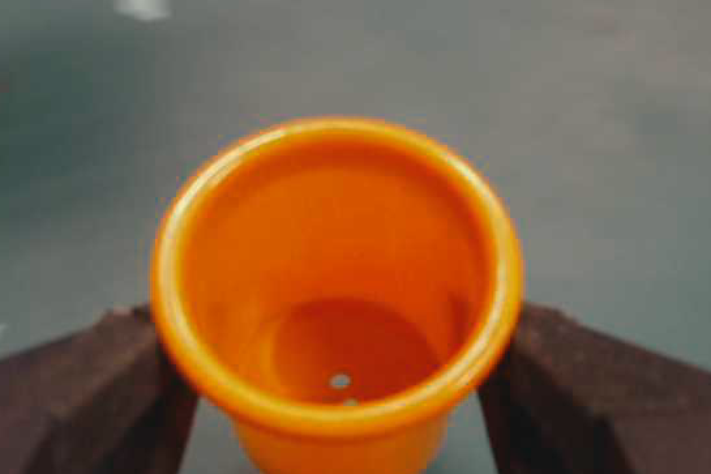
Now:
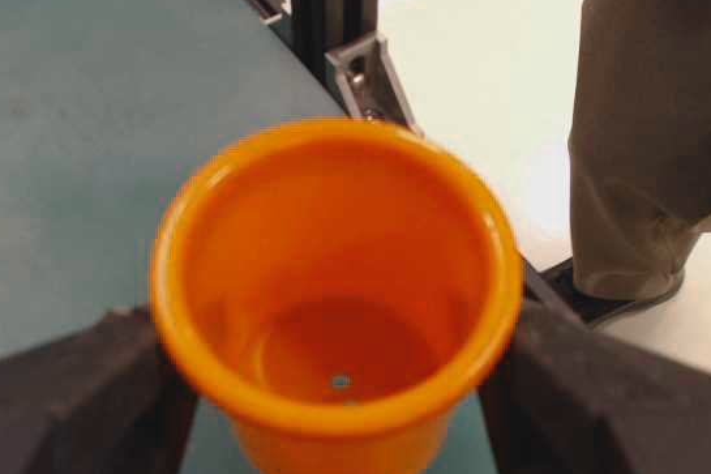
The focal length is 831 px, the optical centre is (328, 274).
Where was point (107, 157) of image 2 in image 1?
[667, 92]
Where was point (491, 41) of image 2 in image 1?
out of view
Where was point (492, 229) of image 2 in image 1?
moved
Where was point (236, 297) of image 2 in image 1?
moved
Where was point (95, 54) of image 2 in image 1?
[644, 0]
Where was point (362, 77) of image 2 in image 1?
out of view
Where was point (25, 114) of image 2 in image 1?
[580, 42]
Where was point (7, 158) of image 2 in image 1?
[567, 78]
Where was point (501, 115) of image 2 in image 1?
out of view
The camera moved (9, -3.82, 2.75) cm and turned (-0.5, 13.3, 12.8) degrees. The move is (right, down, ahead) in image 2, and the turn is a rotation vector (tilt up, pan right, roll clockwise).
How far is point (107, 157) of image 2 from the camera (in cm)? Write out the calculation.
Match in image 1: (667, 92)
Lens distortion: small
Corrected for the turn = (667, 92) rotated by (0.5, -13.3, -12.8) degrees = (414, 49)
Shift in x = 414 - 107 = 307 px
Pixels from centre = 414 - 328 = 86 px
Depth = (focal length * move right - pixels from centre * move ahead) / shift = (831 * 9 - 86 * 2.75) / 307 = (7479 - 236.5) / 307 = 7242.5 / 307 = 23.6 cm
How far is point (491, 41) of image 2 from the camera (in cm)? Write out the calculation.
Match in image 1: out of view, so can't triangulate
Depth by eye: about 113.1 cm
